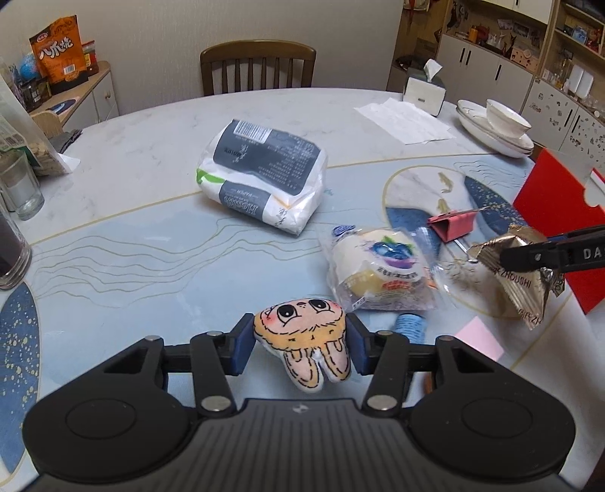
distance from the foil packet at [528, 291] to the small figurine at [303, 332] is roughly 0.176 metres
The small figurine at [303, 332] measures 0.039 metres across.
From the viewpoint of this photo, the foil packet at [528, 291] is 0.163 metres away.
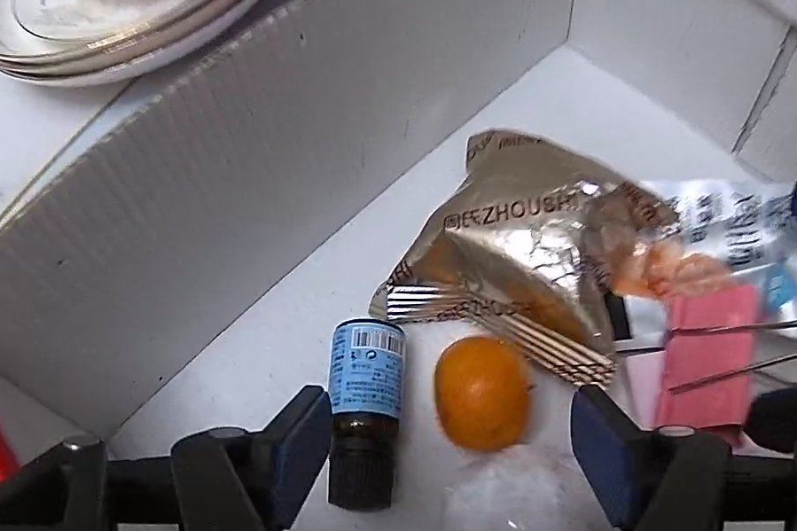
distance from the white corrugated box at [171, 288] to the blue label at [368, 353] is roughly 0.068 metres
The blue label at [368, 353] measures 0.024 metres across.
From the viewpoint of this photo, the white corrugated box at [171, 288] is 0.202 metres away.
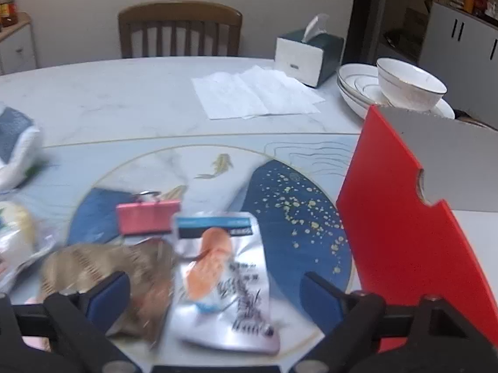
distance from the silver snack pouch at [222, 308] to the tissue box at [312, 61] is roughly 0.444 metres
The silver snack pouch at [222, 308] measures 0.061 metres across.
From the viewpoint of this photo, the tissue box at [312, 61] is 0.490 metres away.
